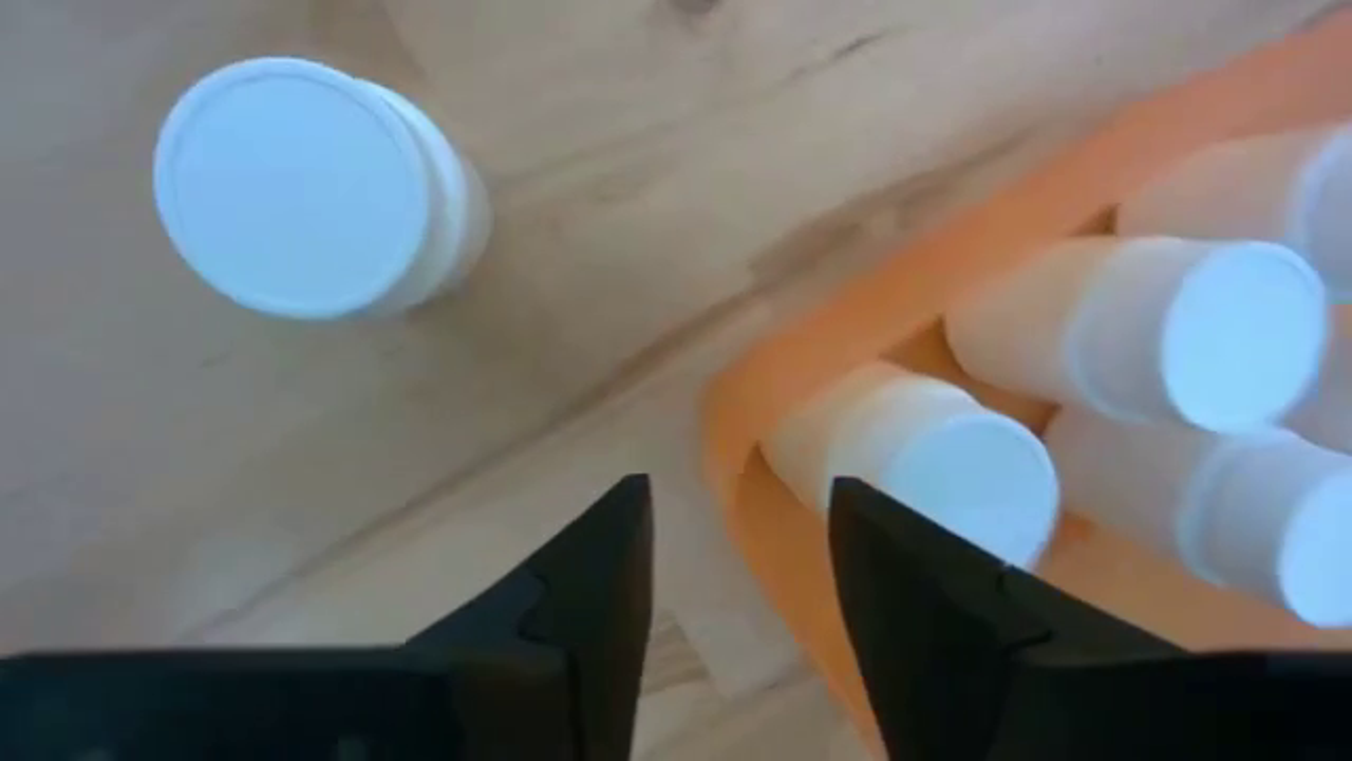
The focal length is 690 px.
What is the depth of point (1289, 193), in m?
0.147
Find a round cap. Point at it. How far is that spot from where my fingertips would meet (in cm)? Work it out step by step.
Where the fingertips would meet: pixel (745, 506), depth ≈ 11.0 cm
Round cap: pixel (292, 193), depth ≈ 9.4 cm
Ahead = object depth - fingertip depth = 9.4 - 11.0 = -1.6 cm
Right of the fingertips ≈ -6.4 cm
Down from the fingertips ≈ -4.6 cm
Distance = √(ahead² + right² + down²) = √((-1.6)² + (-6.4)² + (-4.6)²) = 8.0 cm
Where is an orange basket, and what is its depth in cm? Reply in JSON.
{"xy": [1283, 87], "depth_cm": 19.5}
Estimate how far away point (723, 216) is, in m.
0.174
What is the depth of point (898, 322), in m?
0.188
